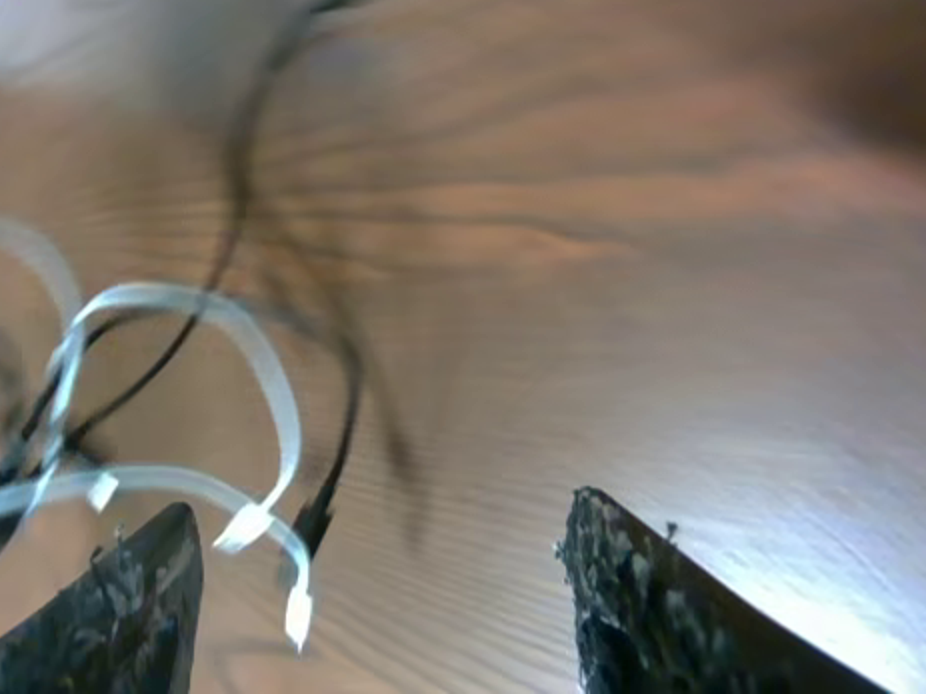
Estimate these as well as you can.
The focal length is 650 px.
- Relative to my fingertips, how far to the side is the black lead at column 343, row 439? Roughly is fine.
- 12 mm left
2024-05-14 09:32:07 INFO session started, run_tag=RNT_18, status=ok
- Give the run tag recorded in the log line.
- RNT_18
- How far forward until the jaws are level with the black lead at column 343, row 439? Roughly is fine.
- ~177 mm
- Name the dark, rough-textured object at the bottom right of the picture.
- A gripper finger
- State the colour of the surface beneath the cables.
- The surface is brown.
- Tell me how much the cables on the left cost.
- I can't tell their price from a photo.
